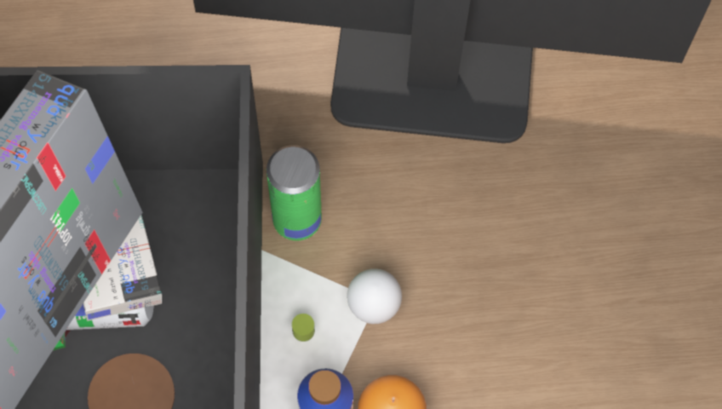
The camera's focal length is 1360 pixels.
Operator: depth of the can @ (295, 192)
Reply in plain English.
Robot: The can @ (295, 192) appears at a camera distance of 1.33 m.
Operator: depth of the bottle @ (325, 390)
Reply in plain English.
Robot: The bottle @ (325, 390) appears at a camera distance of 1.27 m.
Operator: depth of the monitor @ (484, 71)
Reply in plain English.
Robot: The monitor @ (484, 71) appears at a camera distance of 1.52 m.
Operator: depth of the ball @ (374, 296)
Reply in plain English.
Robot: The ball @ (374, 296) appears at a camera distance of 1.37 m.
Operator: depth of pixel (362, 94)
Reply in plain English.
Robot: Pixel (362, 94) appears at a camera distance of 1.51 m.
